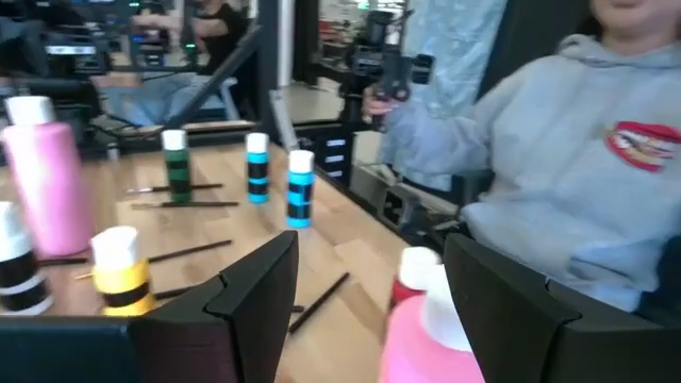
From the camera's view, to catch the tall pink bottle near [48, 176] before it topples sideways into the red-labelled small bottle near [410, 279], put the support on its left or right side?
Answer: right
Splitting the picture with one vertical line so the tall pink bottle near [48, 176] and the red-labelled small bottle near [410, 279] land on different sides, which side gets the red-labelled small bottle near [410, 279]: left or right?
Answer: right
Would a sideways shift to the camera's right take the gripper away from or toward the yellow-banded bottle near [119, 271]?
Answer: away from
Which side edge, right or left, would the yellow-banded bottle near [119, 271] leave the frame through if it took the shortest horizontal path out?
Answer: left
